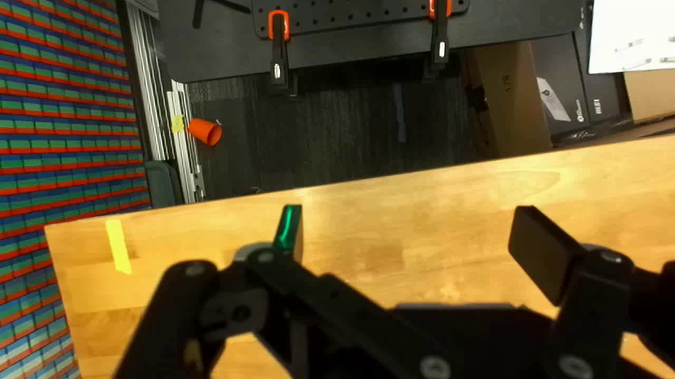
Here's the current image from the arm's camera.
1. The orange cup near (205, 131) and the spot at (477, 291): which one is nearer to the camera?
The spot at (477, 291) is closer to the camera.
2. The spot at (514, 120) and the spot at (214, 165): which one is nearer to the camera?
The spot at (514, 120) is closer to the camera.
3. The spot at (538, 220) and the spot at (47, 287): which one is nearer to the camera?
The spot at (538, 220) is closer to the camera.
4. The spot at (132, 347) and the spot at (619, 225): which one is nearer to the camera?
The spot at (132, 347) is closer to the camera.
5. For the log: distance between the spot at (47, 287) and the orange cup near (205, 131)? Report lengths in inches.
25.9 inches
6. Estimate the real-world distance between the spot at (538, 220) and the spot at (514, 120). Report lengths in inches.
Estimated: 37.0 inches.
